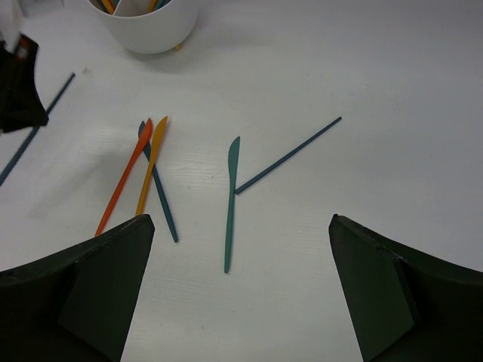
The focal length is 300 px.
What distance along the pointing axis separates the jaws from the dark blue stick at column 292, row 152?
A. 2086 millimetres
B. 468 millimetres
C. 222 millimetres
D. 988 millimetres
C
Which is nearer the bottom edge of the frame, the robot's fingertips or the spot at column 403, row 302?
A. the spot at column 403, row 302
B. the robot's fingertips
A
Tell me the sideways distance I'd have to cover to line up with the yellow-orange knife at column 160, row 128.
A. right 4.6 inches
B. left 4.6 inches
B
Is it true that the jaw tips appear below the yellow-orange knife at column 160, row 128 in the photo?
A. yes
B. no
A
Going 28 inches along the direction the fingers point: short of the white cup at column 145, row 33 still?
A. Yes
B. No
B
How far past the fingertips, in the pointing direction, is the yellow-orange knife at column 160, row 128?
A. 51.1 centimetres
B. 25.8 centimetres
B
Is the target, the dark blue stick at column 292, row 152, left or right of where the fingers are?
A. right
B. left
A
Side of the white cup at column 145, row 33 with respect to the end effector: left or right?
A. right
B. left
B
